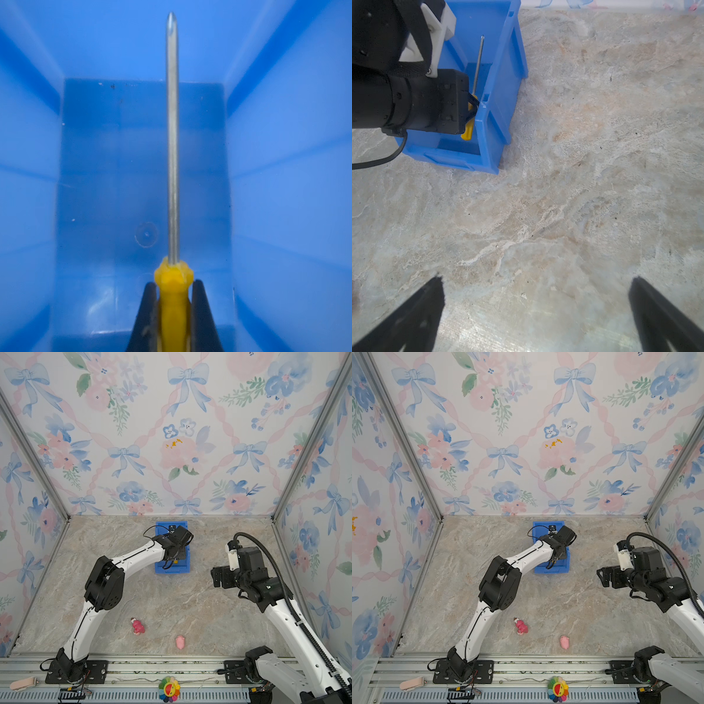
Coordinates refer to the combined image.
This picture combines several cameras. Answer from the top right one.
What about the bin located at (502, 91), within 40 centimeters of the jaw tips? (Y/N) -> Y
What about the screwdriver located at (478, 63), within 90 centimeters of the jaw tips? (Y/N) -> Y
